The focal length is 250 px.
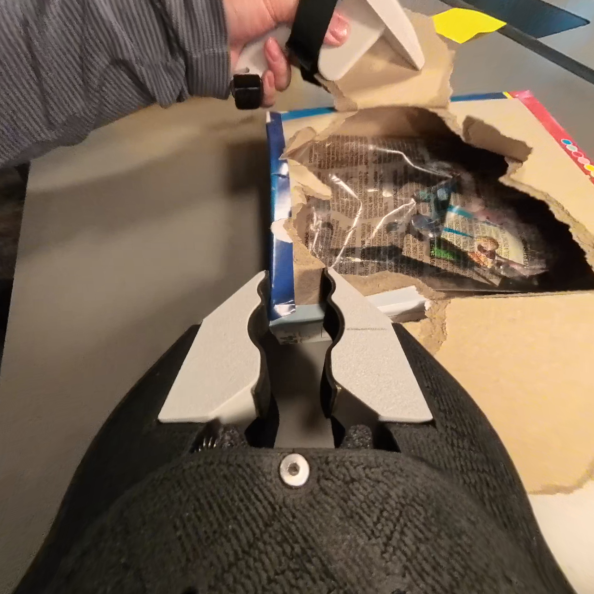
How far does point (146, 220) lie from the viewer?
0.21 meters

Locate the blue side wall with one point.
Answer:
(281, 225)

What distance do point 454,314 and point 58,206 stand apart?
0.32 meters

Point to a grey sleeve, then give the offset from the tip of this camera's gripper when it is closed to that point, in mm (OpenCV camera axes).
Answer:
[96, 58], offset (-138, -152, 19)

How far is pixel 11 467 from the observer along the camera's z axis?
13.7cm

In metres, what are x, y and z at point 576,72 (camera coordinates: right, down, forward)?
(0.307, -0.246, 0.273)

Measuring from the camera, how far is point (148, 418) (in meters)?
0.06

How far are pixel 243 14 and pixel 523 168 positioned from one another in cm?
21.9

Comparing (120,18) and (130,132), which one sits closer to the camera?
(120,18)

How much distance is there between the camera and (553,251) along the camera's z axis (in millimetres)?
143

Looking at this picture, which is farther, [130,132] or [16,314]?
[130,132]

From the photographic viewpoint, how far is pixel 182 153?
0.25m

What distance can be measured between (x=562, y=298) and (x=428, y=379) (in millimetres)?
98

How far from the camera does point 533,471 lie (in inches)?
4.17

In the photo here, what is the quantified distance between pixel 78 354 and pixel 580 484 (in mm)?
272

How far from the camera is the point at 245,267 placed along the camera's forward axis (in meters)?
0.19

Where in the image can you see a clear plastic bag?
(402, 218)

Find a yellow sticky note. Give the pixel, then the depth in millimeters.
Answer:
(466, 25), 332 millimeters

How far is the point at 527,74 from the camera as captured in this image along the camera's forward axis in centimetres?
27.8

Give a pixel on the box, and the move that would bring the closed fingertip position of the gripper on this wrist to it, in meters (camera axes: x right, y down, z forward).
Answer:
(482, 369), offset (0.084, 0.047, -0.040)

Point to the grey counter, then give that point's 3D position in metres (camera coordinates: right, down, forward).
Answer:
(128, 257), at (-0.133, -0.031, 0.197)

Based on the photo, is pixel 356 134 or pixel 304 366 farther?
pixel 356 134

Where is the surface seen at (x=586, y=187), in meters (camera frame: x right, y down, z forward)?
(0.171, -0.064, 0.147)
